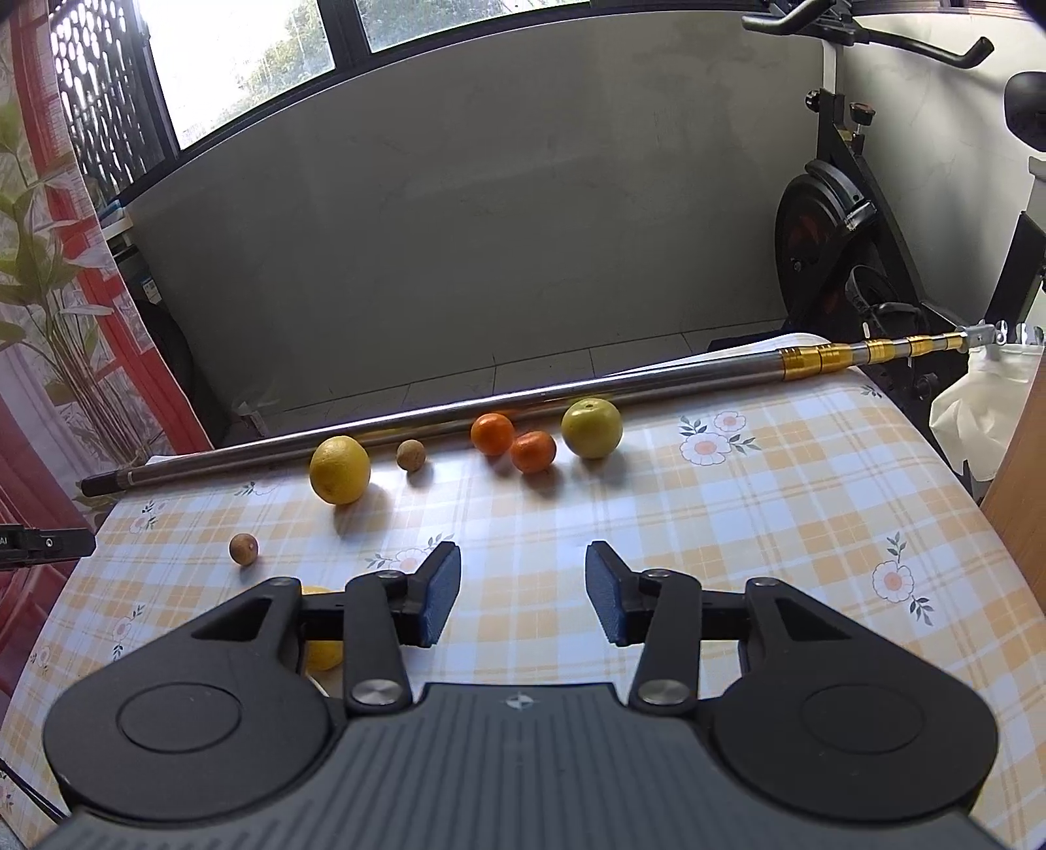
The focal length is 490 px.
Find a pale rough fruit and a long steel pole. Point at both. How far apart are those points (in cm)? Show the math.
Pale rough fruit: at (339, 467), depth ≈ 38.5 cm
Long steel pole: at (786, 364), depth ≈ 39.0 cm
Gap across the image ≈ 39.7 cm
Depth gap = 39.0 - 38.5 = 0.5 cm
Total distance = √(gap across the image² + depth gap²) = √(39.7² + 0.5²) = 39.7 cm
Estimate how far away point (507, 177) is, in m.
1.193
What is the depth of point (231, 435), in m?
1.615
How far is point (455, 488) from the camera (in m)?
0.396
